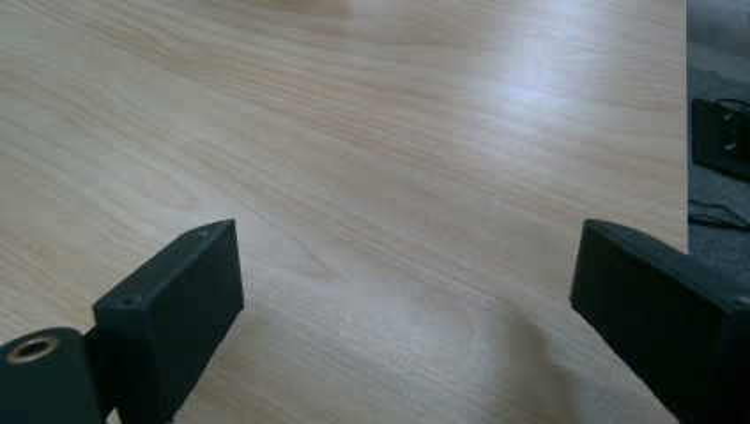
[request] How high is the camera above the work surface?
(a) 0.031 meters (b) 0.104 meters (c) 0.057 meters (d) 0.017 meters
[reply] b
